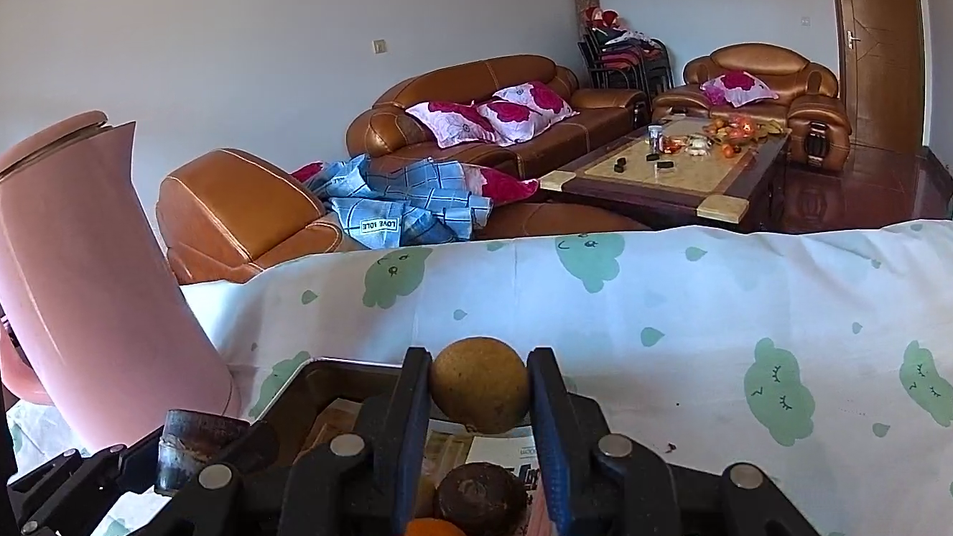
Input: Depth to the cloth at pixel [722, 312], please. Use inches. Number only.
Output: 9
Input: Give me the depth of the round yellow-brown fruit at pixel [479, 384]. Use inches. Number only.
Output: 4
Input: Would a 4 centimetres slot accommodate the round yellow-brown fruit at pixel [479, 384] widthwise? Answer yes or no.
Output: yes
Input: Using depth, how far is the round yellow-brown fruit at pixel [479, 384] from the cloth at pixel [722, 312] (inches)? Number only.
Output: 8
